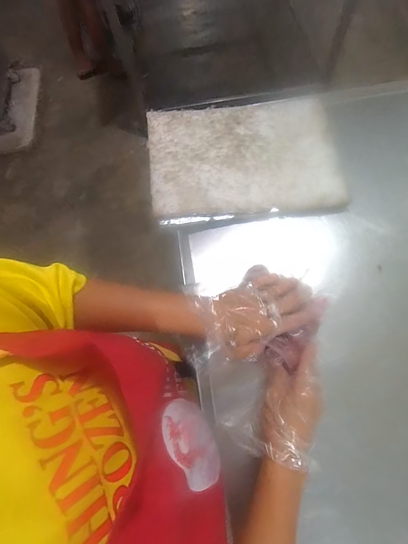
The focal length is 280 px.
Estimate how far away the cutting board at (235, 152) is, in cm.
50.3
